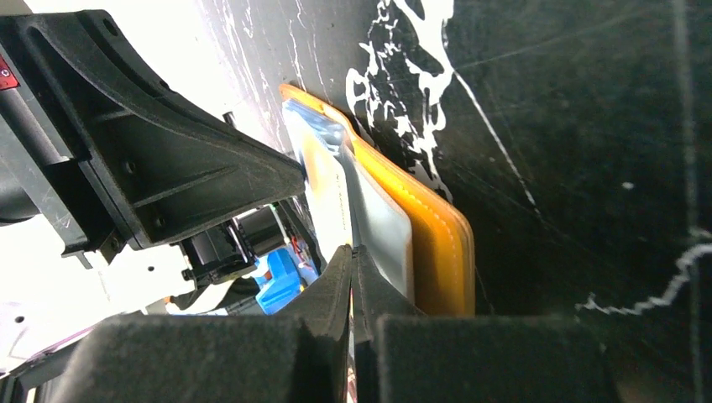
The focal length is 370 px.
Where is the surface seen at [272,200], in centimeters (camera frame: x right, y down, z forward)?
(-4.4, -0.3, 19.1)

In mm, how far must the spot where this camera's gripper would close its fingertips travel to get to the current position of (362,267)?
36

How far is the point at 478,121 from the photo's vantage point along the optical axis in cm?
7.6

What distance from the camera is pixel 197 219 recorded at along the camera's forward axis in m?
0.182

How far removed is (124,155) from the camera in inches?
6.28

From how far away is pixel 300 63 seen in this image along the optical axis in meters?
0.164

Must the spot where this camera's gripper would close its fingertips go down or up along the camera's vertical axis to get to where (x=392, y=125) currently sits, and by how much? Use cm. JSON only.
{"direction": "up", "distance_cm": 4.3}

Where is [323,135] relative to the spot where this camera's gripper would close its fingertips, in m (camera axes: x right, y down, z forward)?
(-0.011, -0.046, -0.008)

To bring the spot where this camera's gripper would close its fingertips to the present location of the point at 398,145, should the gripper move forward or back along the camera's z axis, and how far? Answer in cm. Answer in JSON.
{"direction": "back", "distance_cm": 3.6}

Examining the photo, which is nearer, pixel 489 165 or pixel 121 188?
pixel 489 165

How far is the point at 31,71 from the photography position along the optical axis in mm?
127

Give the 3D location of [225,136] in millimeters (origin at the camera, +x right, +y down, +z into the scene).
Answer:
(-62, -32, 170)

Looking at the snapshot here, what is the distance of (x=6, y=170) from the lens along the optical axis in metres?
0.141

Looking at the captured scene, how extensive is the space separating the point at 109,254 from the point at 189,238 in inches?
11.94

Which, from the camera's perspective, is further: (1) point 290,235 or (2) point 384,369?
(1) point 290,235

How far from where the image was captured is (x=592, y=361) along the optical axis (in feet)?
0.101

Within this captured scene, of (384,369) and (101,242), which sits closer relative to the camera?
(384,369)

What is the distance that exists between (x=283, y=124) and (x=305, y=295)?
189mm

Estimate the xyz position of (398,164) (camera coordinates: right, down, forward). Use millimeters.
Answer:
(14, -13, 119)

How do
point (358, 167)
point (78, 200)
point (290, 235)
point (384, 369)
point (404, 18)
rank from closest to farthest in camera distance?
1. point (384, 369)
2. point (404, 18)
3. point (358, 167)
4. point (78, 200)
5. point (290, 235)

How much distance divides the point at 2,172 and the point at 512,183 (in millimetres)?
184

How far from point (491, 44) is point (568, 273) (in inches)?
1.82

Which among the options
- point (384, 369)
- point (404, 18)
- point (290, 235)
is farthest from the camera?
point (290, 235)

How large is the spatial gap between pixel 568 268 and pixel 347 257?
70 millimetres

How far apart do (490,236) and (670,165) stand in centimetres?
4.6

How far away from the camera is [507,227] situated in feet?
0.271

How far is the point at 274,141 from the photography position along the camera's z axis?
12.93 inches
